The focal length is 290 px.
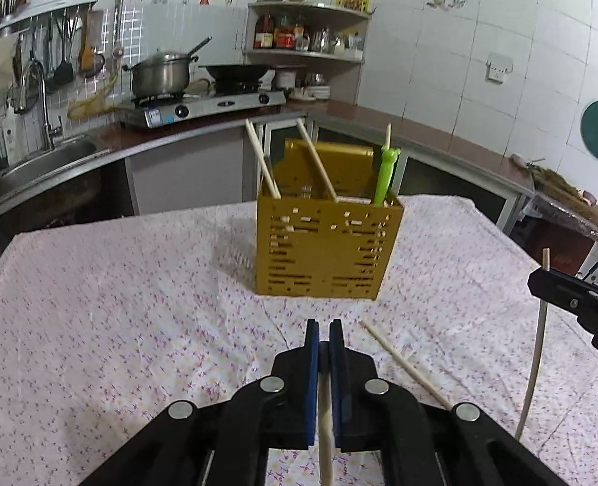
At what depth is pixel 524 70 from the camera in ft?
3.28

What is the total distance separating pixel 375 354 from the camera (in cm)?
28.9

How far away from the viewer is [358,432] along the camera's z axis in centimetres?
6.1

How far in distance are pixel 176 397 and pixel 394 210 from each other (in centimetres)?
28.6

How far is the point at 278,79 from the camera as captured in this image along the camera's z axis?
5.552 ft

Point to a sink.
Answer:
(39, 168)

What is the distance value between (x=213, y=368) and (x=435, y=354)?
24.3 cm

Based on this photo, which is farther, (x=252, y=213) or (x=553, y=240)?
(x=553, y=240)

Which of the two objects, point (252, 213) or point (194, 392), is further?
point (252, 213)

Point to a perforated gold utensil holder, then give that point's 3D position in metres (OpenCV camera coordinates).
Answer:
(323,249), at (0.027, 0.007, 0.317)

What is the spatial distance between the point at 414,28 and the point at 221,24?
1.12 metres

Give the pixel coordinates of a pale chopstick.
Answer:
(326, 452)

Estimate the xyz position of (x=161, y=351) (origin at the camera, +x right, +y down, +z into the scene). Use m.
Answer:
(-0.145, 0.110, 0.265)

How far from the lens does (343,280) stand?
1.129ft

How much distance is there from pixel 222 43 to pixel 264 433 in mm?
1857

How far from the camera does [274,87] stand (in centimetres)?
174.4

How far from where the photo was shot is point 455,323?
0.33 m

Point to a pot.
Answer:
(160, 78)

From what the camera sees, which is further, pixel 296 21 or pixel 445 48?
pixel 296 21

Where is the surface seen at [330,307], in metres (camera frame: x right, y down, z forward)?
(0.037, 0.077, 0.342)

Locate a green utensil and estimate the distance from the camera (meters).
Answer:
[384, 177], 0.336 meters

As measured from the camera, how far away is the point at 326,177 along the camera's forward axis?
0.34 meters
